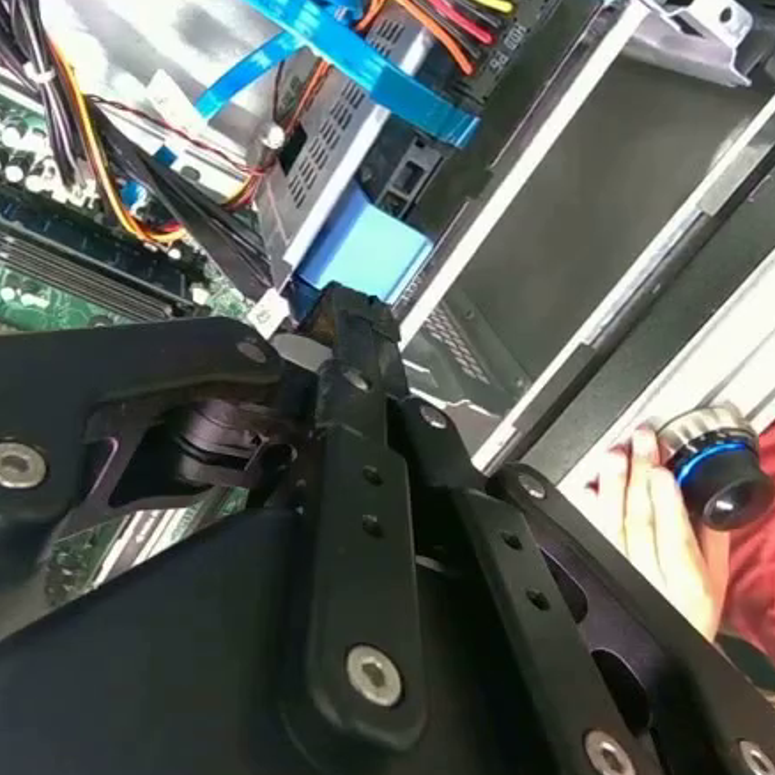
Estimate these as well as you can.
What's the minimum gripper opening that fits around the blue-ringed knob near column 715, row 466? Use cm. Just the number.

5.1

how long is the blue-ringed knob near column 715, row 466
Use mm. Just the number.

76

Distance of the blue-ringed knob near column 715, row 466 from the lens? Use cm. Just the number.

42.2

